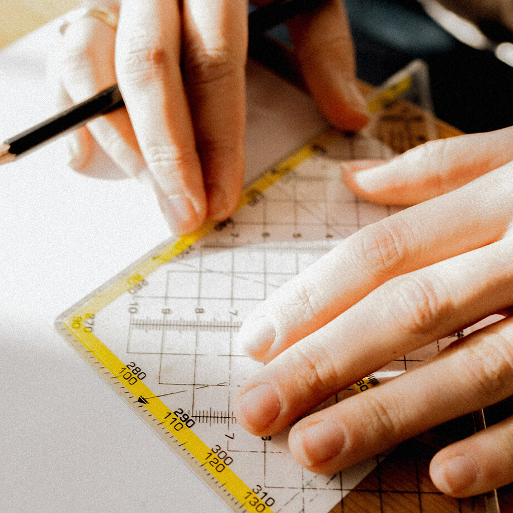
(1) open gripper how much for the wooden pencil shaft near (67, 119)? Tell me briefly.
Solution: About 6 millimeters.
